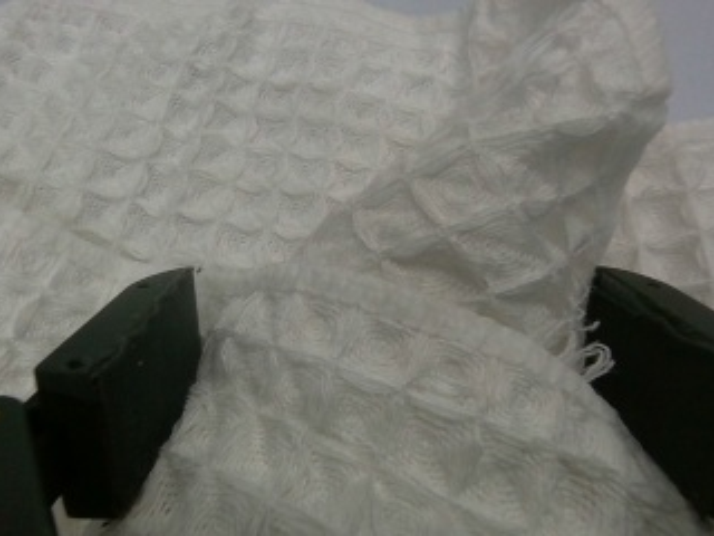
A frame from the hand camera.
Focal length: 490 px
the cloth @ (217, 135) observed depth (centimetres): 13.1
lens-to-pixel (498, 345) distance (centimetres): 7.7
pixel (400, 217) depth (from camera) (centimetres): 8.4
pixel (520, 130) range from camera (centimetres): 7.7
